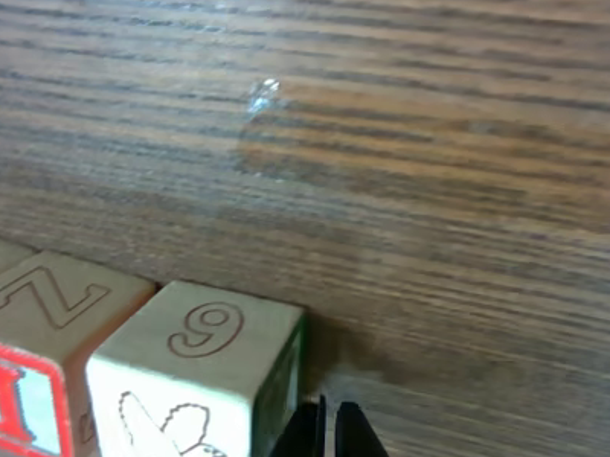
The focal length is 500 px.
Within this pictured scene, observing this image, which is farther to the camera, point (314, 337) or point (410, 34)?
point (314, 337)

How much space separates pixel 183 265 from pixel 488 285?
62mm

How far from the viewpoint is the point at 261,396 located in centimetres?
8.3

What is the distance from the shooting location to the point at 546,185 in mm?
78

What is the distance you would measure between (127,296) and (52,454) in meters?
0.033

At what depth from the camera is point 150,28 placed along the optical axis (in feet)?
0.289

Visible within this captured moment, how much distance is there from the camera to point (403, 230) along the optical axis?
0.290 ft

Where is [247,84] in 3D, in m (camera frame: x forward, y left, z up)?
(0.087, 0.010, 0.025)

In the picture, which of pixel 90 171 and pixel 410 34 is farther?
pixel 90 171

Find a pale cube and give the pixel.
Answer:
[189, 390]

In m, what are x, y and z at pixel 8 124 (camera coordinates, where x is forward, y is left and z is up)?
(0.105, 0.061, 0.022)

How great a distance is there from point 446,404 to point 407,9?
0.075m

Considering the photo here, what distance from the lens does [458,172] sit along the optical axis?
81 mm

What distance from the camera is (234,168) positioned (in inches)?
3.69

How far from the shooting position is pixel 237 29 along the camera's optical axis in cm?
8.4

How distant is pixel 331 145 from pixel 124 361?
50 mm

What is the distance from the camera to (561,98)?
0.238 feet
